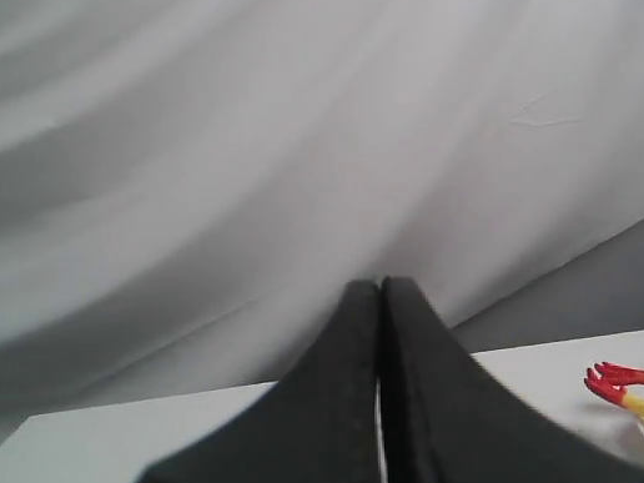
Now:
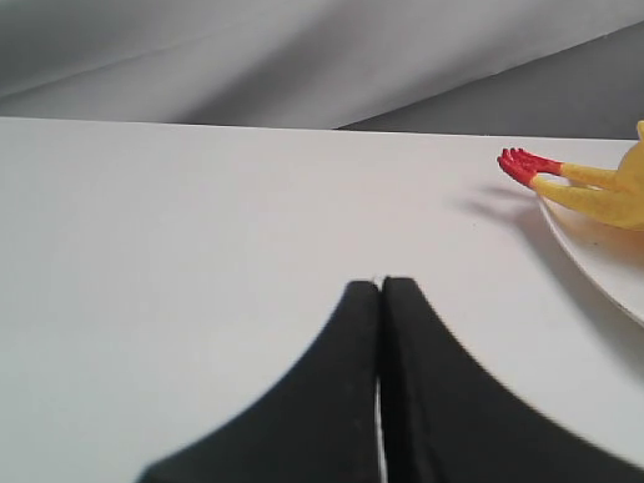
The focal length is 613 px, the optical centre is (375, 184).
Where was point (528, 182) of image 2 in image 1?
[620, 402]
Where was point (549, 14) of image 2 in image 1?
[598, 203]
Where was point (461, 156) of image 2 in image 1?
[547, 370]
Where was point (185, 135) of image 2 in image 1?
hidden
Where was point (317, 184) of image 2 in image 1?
hidden
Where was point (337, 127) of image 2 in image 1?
hidden
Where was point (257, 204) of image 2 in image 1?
hidden
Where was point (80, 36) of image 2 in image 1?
[182, 307]
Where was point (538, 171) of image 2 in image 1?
[628, 384]
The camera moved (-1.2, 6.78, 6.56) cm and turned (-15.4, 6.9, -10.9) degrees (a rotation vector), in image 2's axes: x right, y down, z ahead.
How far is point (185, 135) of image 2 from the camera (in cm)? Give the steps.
Same point in image 1: hidden, so can't triangulate
Depth by eye: about 67.2 cm
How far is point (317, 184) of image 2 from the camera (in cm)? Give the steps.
Same point in image 1: hidden, so can't triangulate
Depth by eye: about 58.6 cm
